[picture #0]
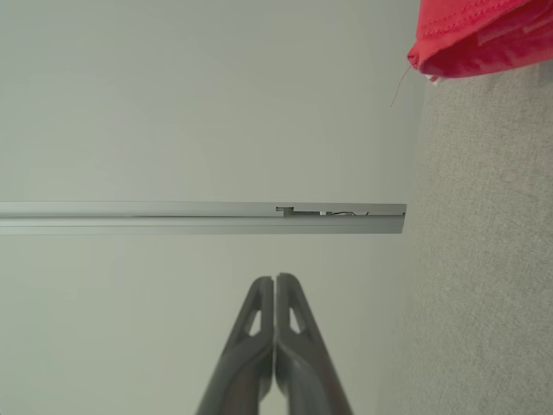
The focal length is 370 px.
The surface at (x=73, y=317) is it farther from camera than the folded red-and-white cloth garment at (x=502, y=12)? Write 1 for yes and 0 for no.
1
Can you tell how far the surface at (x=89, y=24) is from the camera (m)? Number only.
0.64
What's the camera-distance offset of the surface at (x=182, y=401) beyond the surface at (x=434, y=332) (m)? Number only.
0.59
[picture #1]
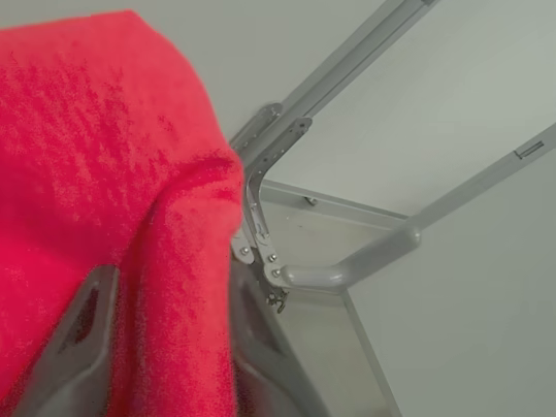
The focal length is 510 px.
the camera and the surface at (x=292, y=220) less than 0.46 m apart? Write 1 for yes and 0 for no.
0
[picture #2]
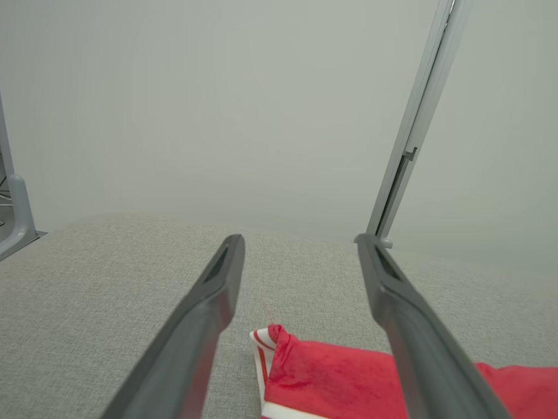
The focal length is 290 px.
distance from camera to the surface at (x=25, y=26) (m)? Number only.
0.64
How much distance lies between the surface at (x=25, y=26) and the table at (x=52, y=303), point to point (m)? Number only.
0.69
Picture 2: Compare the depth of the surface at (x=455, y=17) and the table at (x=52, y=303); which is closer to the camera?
table at (x=52, y=303)
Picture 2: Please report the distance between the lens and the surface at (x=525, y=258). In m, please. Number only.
0.75
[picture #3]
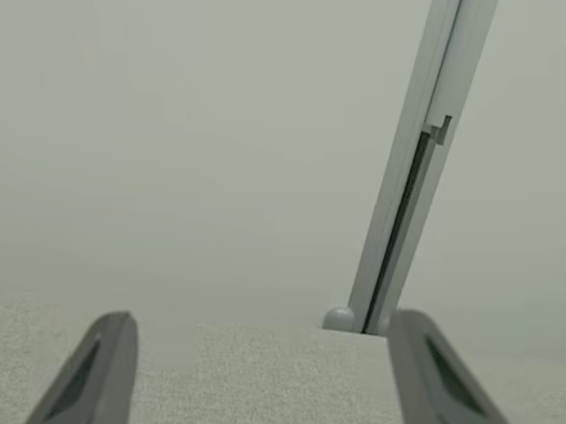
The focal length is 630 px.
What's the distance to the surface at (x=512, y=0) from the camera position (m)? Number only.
0.70
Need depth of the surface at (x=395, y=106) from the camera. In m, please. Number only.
0.72
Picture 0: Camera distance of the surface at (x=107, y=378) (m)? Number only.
0.86
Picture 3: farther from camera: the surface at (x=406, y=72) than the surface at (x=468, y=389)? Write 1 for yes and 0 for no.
1
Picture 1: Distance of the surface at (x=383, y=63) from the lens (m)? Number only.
0.80
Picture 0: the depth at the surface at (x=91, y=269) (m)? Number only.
0.78
